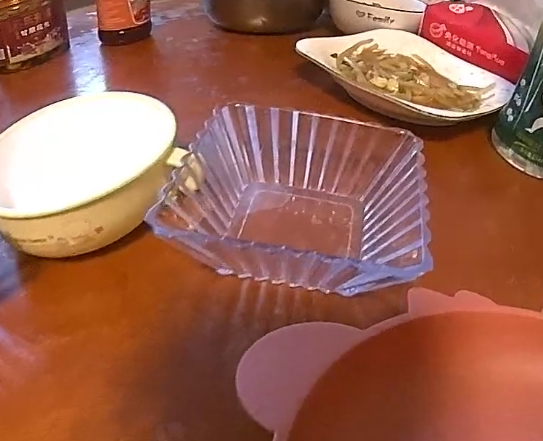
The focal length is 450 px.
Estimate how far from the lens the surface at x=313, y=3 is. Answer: ~46.2 cm
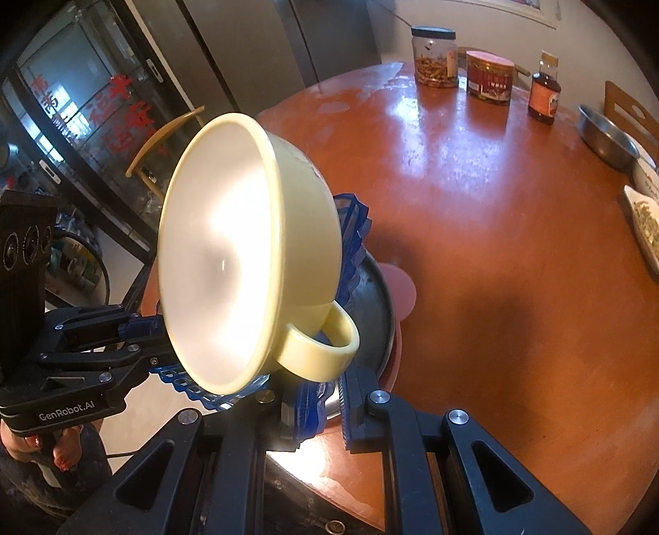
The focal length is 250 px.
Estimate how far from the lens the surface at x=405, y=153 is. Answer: ~28.5 cm
